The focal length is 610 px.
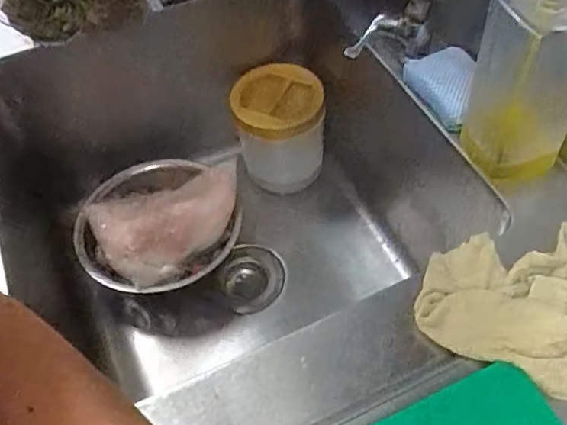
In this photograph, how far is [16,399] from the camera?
0.283 metres

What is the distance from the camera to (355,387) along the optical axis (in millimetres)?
484

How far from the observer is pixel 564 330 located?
0.449 meters

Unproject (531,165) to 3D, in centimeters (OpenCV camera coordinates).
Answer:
(24.5, -4.7, 58.3)

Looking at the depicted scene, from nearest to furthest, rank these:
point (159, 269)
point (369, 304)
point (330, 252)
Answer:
point (369, 304) → point (159, 269) → point (330, 252)

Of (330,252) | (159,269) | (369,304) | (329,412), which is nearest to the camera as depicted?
(329,412)

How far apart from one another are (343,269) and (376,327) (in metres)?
0.409

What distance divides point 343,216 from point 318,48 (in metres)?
0.261

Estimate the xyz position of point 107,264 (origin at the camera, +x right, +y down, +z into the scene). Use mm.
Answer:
(-244, 72, 865)

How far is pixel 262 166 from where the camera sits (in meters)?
1.008

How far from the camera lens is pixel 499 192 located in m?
0.582

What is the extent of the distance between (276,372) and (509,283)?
0.212 meters

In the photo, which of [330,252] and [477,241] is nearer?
[477,241]

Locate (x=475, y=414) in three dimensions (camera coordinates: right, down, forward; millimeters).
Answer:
(138, 145, 427)

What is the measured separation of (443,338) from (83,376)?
29.2 centimetres

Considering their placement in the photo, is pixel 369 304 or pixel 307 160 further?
pixel 307 160

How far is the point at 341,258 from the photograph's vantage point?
0.927 m

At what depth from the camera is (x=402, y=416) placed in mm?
429

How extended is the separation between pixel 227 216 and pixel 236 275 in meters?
0.142

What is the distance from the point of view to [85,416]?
29.4 cm

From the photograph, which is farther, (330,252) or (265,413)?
(330,252)

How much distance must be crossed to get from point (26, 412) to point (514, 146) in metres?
0.477

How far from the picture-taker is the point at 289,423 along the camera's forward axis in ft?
1.553
